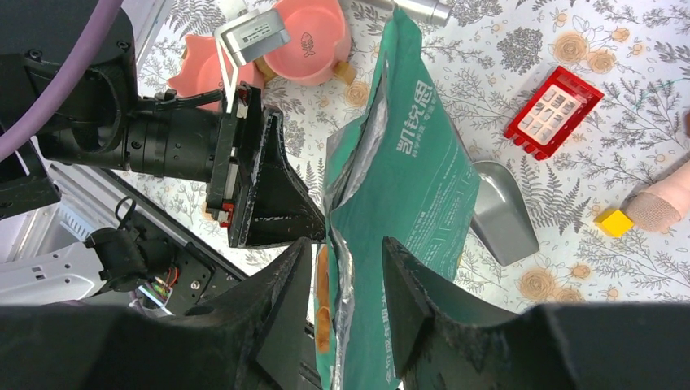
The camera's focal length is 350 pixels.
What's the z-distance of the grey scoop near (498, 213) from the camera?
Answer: The grey scoop near (498, 213) sits about 18.6 inches away.
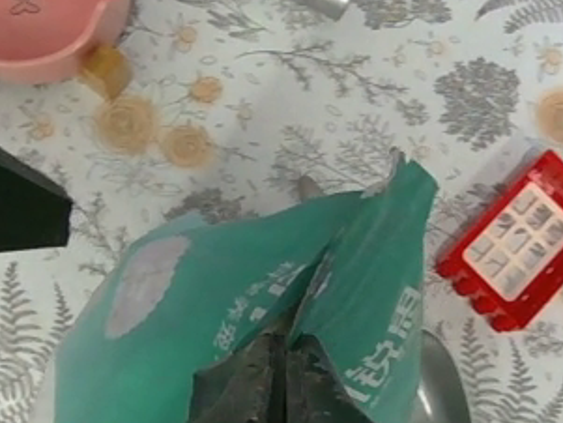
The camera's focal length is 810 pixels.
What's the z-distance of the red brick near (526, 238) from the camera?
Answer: The red brick near (526, 238) sits about 20.6 inches away.
